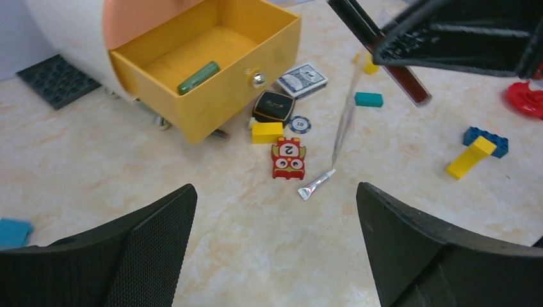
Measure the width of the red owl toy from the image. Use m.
approx. 0.049 meters
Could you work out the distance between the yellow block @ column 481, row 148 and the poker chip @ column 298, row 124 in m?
approx. 0.276 meters
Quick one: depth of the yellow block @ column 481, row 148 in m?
approx. 0.390 meters
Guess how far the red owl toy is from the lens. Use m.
approx. 0.436 meters
